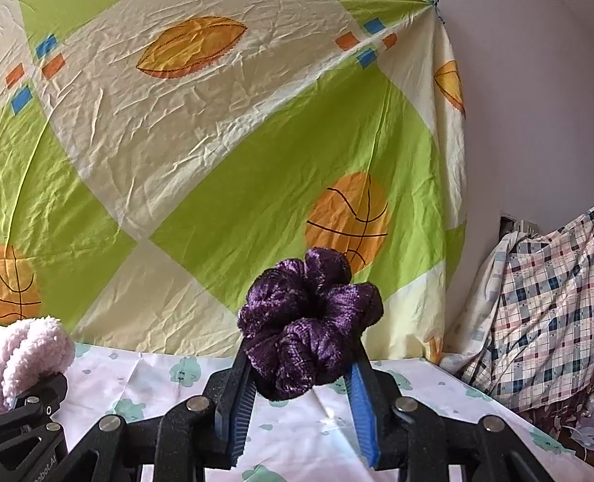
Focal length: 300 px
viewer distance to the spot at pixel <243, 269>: 42.6 centimetres
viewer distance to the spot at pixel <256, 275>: 43.0 centimetres
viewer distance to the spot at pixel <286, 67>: 40.0 centimetres
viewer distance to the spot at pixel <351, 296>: 10.9 centimetres
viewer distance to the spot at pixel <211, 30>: 36.1 centimetres
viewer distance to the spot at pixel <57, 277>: 33.3 centimetres
